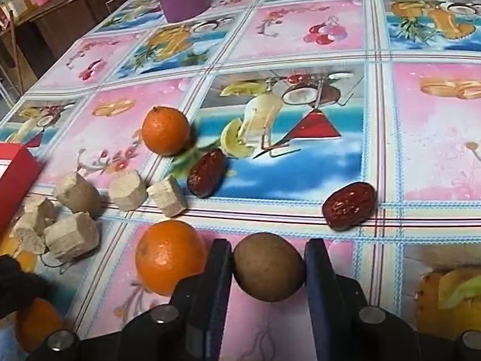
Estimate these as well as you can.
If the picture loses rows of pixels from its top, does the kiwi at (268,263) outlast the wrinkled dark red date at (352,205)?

Yes

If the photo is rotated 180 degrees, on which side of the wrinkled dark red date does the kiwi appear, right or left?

Right

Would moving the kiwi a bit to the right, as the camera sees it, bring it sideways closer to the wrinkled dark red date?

Yes

